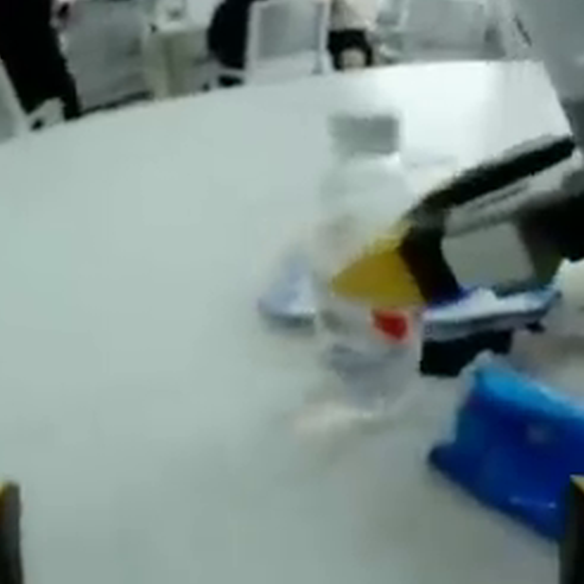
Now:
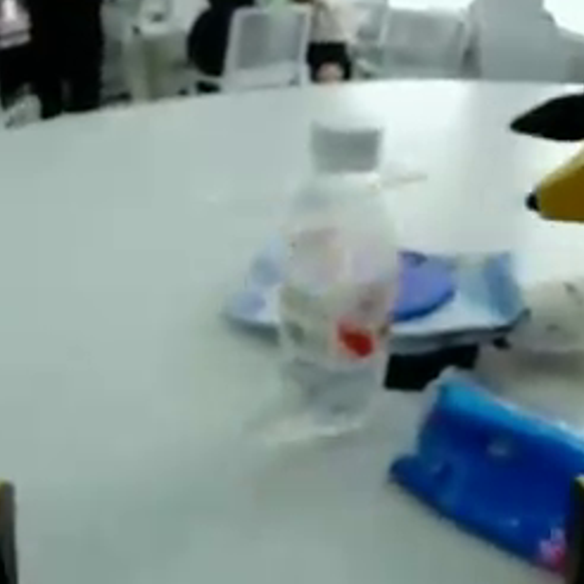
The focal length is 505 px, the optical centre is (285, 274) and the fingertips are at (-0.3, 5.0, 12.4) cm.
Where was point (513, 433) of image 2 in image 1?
[549, 418]
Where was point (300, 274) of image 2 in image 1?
[329, 263]
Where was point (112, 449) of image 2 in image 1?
[146, 443]
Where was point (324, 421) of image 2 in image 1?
[361, 407]
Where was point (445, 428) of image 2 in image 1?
[481, 415]
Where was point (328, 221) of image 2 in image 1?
[353, 209]
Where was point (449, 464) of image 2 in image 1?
[486, 450]
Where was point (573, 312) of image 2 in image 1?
out of view
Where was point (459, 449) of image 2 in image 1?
[496, 436]
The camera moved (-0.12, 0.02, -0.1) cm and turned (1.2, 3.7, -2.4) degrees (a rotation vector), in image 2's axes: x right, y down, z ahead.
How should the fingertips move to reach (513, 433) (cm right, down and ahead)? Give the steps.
Same point in image 1: (549, 418)
Lens distortion: too large to triangulate
Depth by eye ≈ 22.8 cm
Right of the camera ≈ 11.6 cm
Down from the camera ≈ 8.1 cm
From the fingertips = (right, down, depth) - fingertips = (11.6, 8.1, 22.8) - (-0.3, 5.0, 12.4) = (11.9, 3.1, 10.4) cm
If I closed now, would that point be between the fingertips? no
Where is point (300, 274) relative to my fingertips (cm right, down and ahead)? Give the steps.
Same point in image 1: (329, 263)
Lens distortion: small
With the camera's turn undone = (329, 263) rotated by (-1.2, -3.7, 2.4) degrees = (296, 275)
Disparity in x = 296 - 300 = -4 px, too small to triangulate
Depth by eye ≈ 23.3 cm
Right of the camera = (x - centre x) * depth / focal length = (300 - 285) * 23.3 / 505 = 0.7 cm
Down from the camera = (y - centre y) * depth / focal length = (274 - 274) * 23.3 / 505 = 0.0 cm
From the fingertips = (right, down, depth) - fingertips = (0.7, 0.0, 23.3) - (-0.3, 5.0, 12.4) = (1.0, -5.0, 10.9) cm
If I closed now, would that point be between the fingertips? no
